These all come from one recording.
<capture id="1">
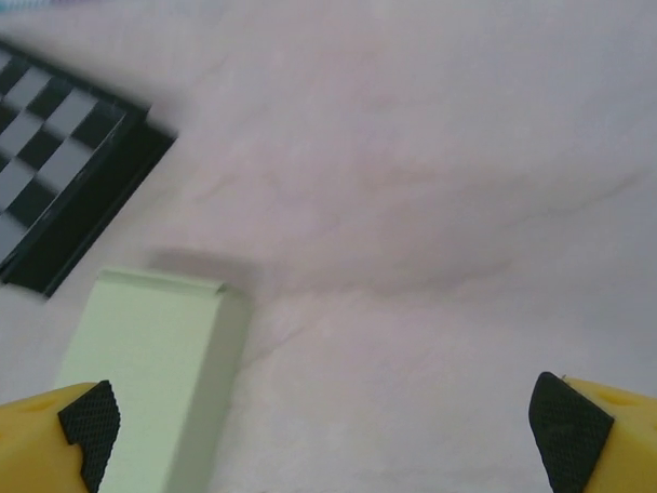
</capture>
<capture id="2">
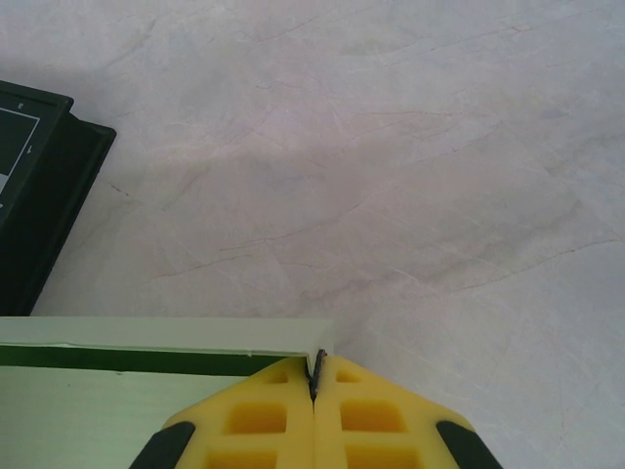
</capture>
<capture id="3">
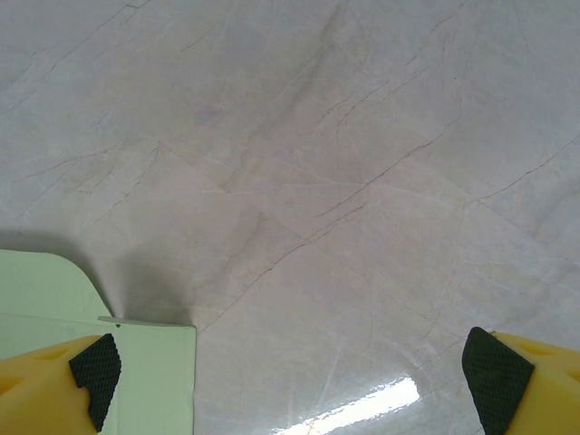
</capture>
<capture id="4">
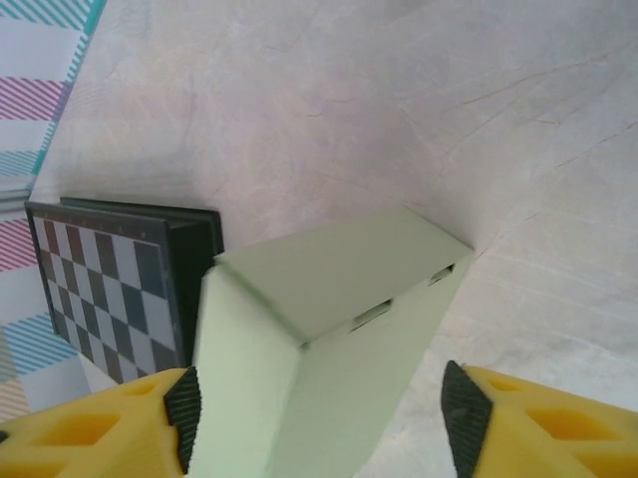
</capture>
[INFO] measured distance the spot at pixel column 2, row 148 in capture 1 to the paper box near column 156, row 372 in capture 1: 11 inches
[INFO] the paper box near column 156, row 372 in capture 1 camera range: 10 inches
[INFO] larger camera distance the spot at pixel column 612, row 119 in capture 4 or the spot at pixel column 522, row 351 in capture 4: The spot at pixel column 522, row 351 in capture 4
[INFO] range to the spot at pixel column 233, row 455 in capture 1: 10 inches
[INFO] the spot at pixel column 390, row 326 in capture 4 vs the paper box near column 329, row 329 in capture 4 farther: The spot at pixel column 390, row 326 in capture 4
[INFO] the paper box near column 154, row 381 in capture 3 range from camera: 7 inches
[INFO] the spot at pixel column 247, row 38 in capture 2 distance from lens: 11 inches
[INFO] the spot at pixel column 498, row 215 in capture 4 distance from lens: 6 inches
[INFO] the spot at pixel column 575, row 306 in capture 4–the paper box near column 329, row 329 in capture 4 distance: 4 inches
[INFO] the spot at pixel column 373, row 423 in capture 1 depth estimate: 10 inches
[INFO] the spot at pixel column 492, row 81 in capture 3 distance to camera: 6 inches
